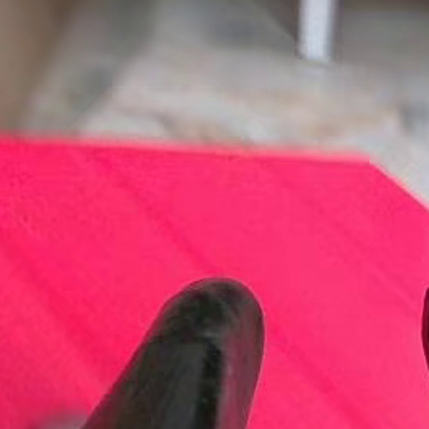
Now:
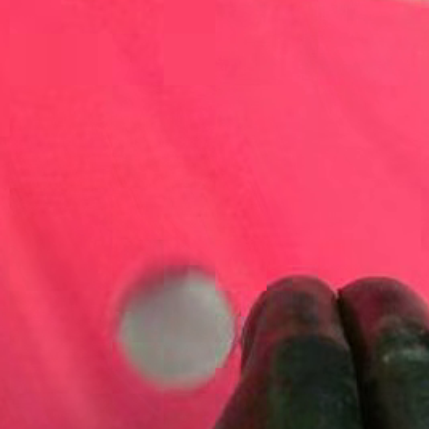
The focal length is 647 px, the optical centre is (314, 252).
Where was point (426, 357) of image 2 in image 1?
on the gripper
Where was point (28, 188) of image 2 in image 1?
out of view
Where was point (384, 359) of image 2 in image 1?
on the gripper
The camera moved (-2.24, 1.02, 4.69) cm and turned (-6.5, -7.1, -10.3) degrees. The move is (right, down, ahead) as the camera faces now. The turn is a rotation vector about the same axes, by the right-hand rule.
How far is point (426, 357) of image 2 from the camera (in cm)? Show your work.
Same point in image 1: it moves with the camera, so can't triangulate
Depth ≈ 6.9 cm
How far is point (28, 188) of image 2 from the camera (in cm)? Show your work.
Same point in image 1: out of view, so can't triangulate
Depth ≈ 17.2 cm
